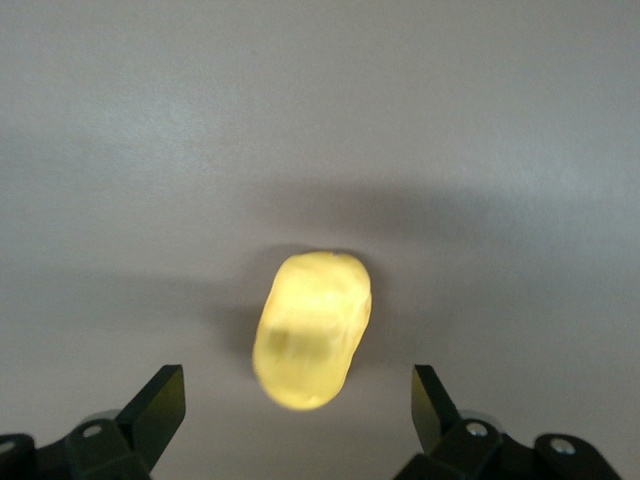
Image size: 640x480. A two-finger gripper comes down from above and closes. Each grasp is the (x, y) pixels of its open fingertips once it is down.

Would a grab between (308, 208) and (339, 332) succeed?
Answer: No

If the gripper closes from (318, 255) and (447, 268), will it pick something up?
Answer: No

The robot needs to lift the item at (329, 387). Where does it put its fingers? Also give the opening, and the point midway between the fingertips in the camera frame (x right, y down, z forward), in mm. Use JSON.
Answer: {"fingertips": [[247, 294], [371, 339]], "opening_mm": 76, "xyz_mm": [-7, 42, 223]}

